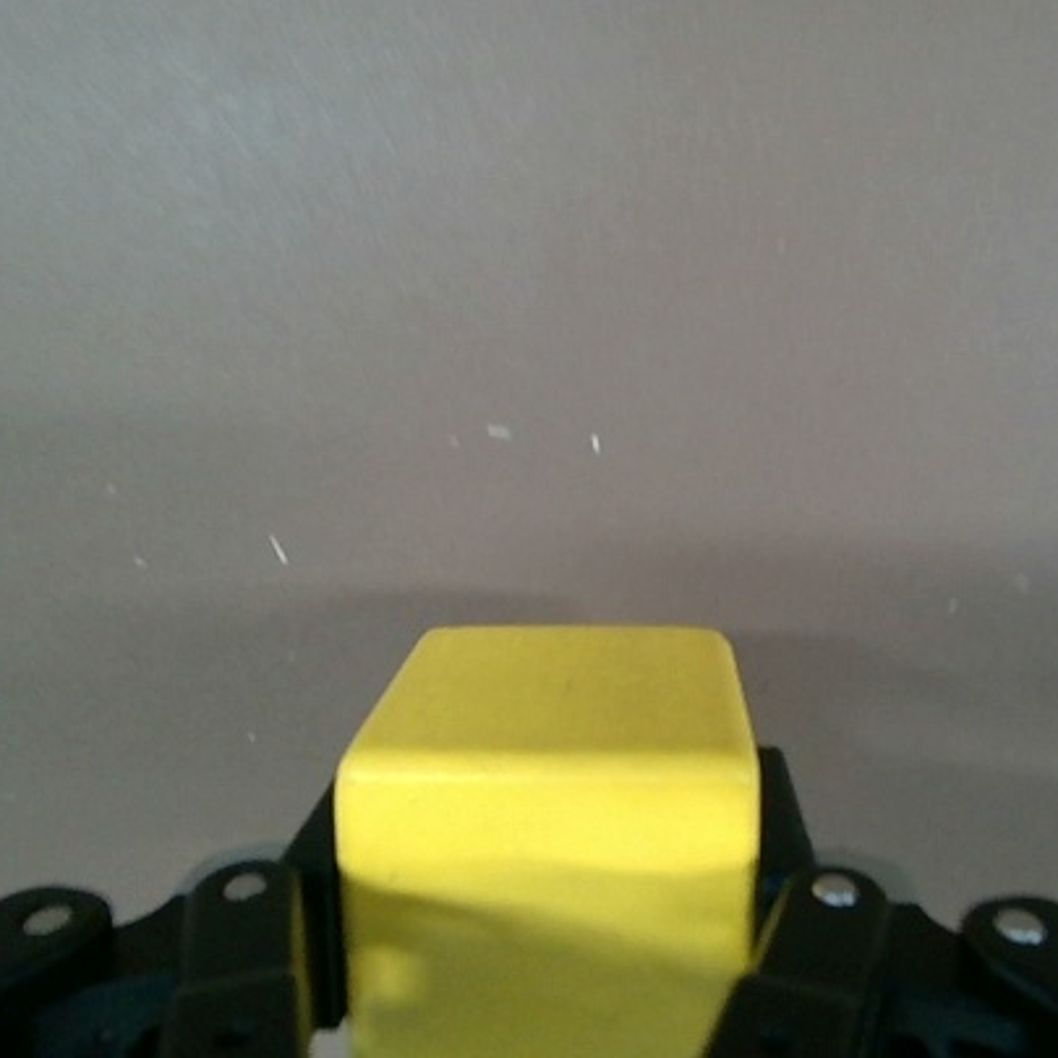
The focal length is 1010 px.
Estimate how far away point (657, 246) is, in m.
0.208
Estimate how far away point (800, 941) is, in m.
0.105
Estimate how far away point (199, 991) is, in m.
0.093
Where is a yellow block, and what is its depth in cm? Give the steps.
Location: (544, 811)
Opposite edges: (338, 842), (756, 842)
Size in the image = 756 - 338 = 418 px
Actual size ≈ 5.0 cm
Distance from the camera = focal length × actual size / size in the image = 1010 × 5.0 / 418 = 12.1 cm
